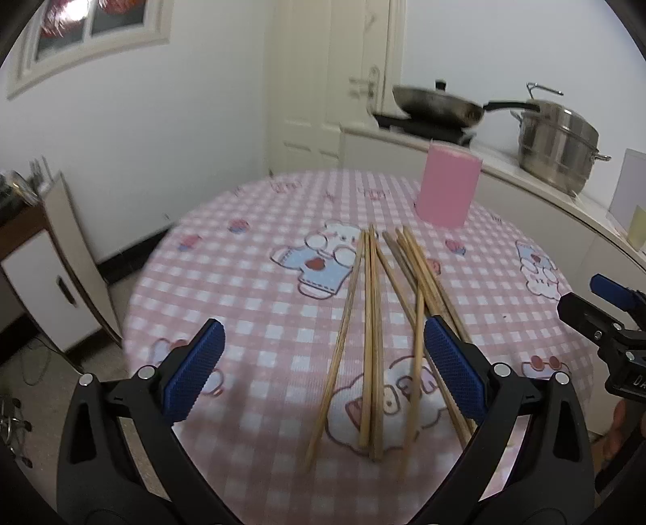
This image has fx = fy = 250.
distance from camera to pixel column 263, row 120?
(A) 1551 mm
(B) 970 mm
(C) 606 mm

A

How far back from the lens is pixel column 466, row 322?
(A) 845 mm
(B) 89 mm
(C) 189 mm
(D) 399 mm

C

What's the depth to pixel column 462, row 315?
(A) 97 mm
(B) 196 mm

B

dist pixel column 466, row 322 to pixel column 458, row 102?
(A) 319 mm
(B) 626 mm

B

